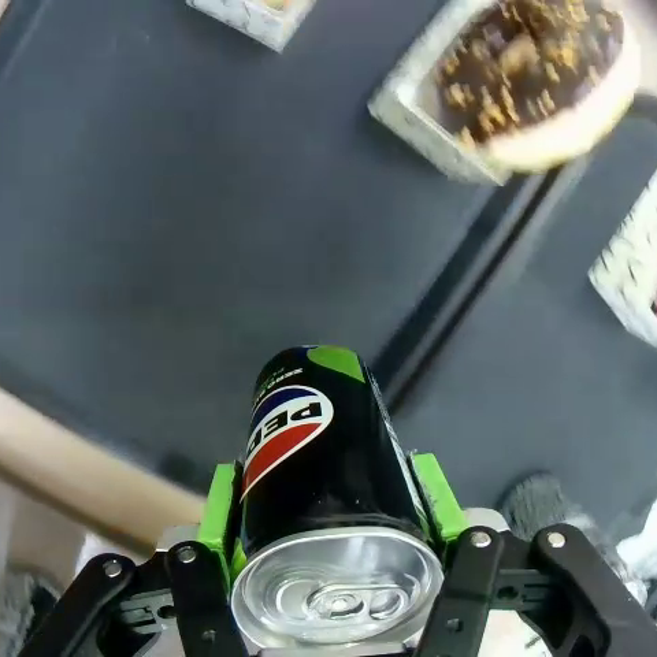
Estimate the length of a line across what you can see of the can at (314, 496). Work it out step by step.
True size: about 4.3 cm
Endpoints: (242, 496), (419, 496)
Apparent size = 419 - 242 = 177 px
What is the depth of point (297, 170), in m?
0.217
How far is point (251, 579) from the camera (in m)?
0.099
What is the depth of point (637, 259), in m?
0.228
